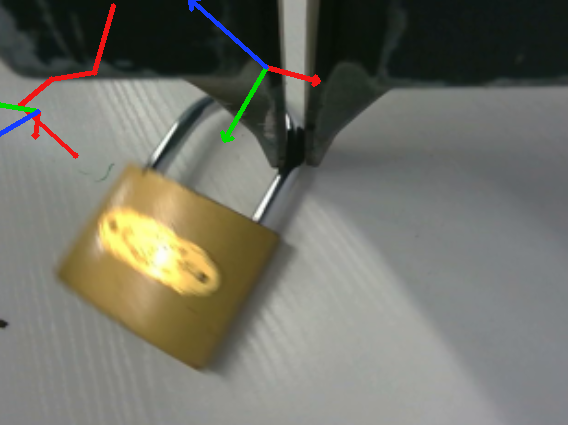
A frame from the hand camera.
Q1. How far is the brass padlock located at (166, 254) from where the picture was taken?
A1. 5.2 inches

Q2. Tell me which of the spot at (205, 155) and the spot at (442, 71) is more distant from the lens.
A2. the spot at (205, 155)

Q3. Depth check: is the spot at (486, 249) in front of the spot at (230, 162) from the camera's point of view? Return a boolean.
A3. true

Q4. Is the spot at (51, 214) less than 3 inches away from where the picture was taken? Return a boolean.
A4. false

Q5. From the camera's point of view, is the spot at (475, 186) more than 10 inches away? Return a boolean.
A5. false

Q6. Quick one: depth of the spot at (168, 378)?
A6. 5.3 inches

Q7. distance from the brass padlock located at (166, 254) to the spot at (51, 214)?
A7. 3.1 inches

